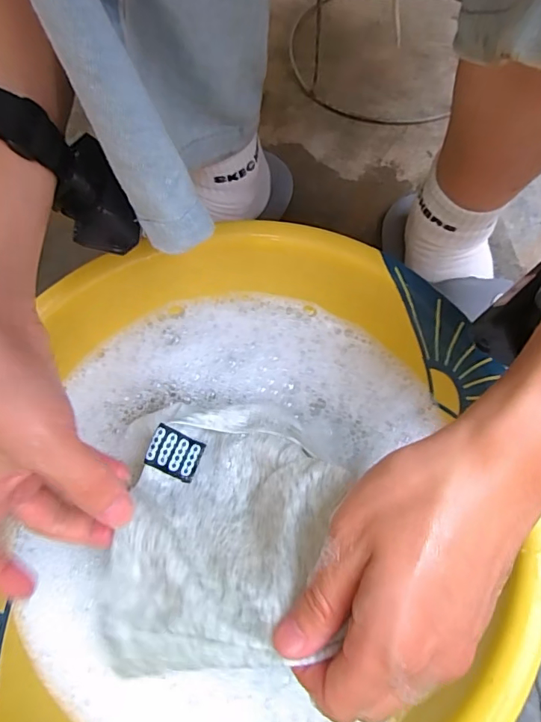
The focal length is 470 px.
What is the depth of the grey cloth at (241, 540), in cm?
27.5
